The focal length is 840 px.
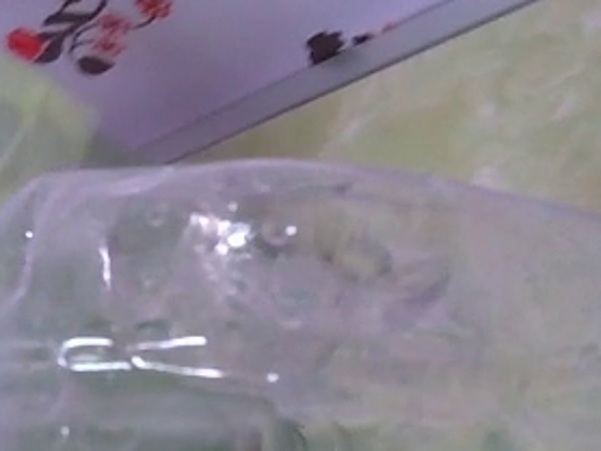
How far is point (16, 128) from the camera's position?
292 millimetres

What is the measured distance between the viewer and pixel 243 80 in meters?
0.536

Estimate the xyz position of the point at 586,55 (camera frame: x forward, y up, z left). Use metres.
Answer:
(0.372, 0.072, -0.122)

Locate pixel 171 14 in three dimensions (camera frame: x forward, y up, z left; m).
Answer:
(0.484, 0.118, 0.073)

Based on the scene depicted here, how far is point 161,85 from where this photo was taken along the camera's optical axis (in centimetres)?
54.3

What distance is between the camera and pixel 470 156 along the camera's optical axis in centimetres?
39.4

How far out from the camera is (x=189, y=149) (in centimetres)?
55.9

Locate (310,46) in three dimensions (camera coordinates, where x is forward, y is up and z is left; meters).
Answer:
(0.504, 0.104, -0.005)

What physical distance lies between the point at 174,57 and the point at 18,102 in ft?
0.749

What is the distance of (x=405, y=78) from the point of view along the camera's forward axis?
440 millimetres

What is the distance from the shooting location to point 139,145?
23.84 inches

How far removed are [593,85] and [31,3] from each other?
0.305m

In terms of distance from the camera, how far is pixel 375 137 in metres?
0.440

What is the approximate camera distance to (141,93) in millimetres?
550
